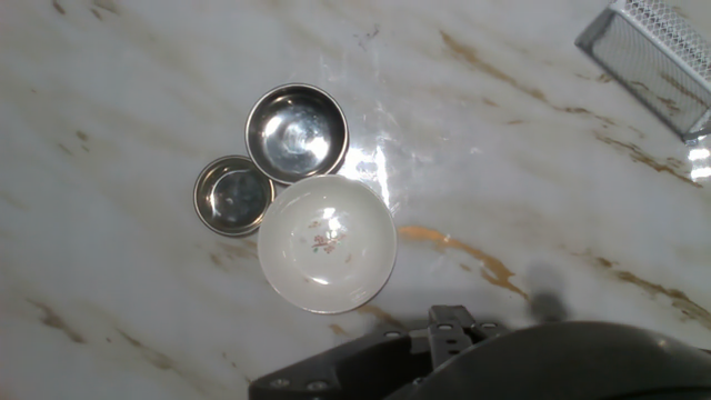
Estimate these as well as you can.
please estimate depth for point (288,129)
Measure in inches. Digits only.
15.4
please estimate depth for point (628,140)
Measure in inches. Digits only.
15.3
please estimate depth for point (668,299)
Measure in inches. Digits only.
14.9
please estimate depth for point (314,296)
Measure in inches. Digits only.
14.9
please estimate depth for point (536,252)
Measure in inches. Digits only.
15.1
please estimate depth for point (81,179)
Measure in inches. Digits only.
15.5
